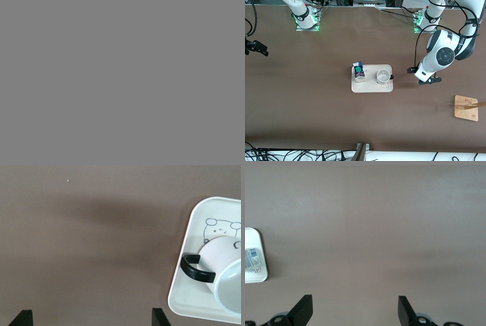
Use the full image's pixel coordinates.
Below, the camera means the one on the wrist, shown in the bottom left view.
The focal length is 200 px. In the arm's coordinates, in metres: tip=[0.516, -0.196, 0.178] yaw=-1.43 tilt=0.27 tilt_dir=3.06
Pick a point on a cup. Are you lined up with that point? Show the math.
Cup: pixel (237, 276)
Spot straight below the gripper: (106, 235)
Offset right in the picture ≈ 0.224 m
Offset up in the picture ≈ -0.071 m
Picture right, in the arm's axes = (cos(yaw), sin(yaw)) = (cos(-1.43), sin(-1.43)) = (0.140, -0.990)
Picture up, in the arm's axes = (-sin(yaw), cos(yaw)) = (0.990, 0.140)
Move = offset right × picture right + offset up × picture up = 0.224 × (0.140, -0.990) + (-0.071) × (0.990, 0.140) = (-0.039, -0.232) m
New position = tip + move = (0.516, -0.196) + (-0.039, -0.232) = (0.477, -0.428) m
Length of the move = √((-0.039)² + (-0.232)²) = 0.235 m
Lined up (within 0.02 m)? 0.235 ≥ 0.02, so no
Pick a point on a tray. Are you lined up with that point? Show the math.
Tray: pixel (188, 286)
Spot straight below the gripper: (106, 235)
Offset right in the picture ≈ 0.144 m
Offset up in the picture ≈ -0.095 m
Picture right, in the arm's axes = (cos(yaw), sin(yaw)) = (cos(-1.43), sin(-1.43)) = (0.140, -0.990)
Picture up, in the arm's axes = (-sin(yaw), cos(yaw)) = (0.990, 0.140)
Move = offset right × picture right + offset up × picture up = 0.144 × (0.140, -0.990) + (-0.095) × (0.990, 0.140) = (-0.074, -0.156) m
New position = tip + move = (0.516, -0.196) + (-0.074, -0.156) = (0.442, -0.352) m
Length of the move = √((-0.074)² + (-0.156)²) = 0.173 m
Lined up (within 0.02 m)? 0.173 ≥ 0.02, so no
